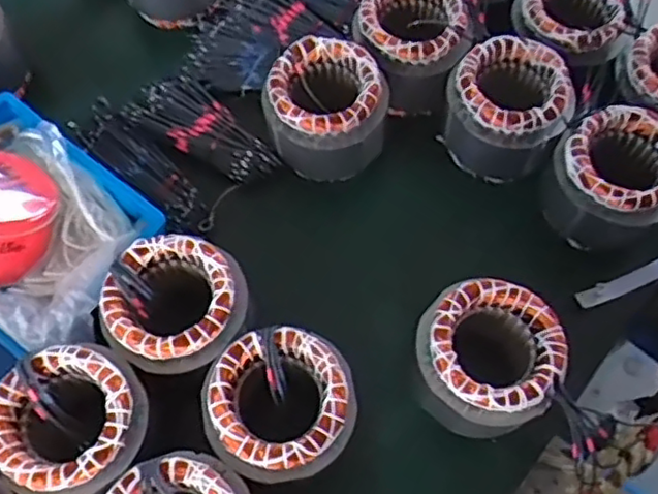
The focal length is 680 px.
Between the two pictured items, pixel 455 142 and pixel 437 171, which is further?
pixel 437 171

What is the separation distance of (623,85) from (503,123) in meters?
0.175

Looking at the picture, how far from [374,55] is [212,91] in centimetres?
23.1

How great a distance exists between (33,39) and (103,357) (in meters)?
0.587

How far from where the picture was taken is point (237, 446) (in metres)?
0.625

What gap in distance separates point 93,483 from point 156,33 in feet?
2.133

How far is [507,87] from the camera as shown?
35.23 inches

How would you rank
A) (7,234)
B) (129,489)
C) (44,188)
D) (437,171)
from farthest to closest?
(437,171), (44,188), (7,234), (129,489)

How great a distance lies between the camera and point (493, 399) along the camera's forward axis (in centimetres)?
64.8

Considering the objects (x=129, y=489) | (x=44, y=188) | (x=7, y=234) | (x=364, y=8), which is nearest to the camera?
(x=129, y=489)

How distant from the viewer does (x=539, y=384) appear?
2.157ft

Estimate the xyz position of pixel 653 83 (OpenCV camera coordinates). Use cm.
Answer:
(39.1, -19.8, 81.7)

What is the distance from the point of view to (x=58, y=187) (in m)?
0.790

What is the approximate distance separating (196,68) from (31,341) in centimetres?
44.0

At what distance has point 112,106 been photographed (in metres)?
0.907

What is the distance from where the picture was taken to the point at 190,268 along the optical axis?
0.732 metres

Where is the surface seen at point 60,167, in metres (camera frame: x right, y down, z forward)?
(-0.313, -0.092, 0.789)

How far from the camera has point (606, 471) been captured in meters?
0.691

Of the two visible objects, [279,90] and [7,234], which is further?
[279,90]

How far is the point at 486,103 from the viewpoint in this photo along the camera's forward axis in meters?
0.777

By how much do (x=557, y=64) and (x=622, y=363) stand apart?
31.52 inches

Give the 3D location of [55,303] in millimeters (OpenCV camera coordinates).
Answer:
(-283, 58, 701)

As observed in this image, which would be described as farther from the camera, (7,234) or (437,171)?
(437,171)
